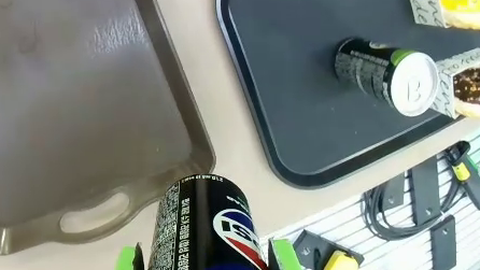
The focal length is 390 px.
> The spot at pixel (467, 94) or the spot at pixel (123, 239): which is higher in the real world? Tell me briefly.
It's the spot at pixel (467, 94).
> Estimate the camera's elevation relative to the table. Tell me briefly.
The camera is at 376 mm.
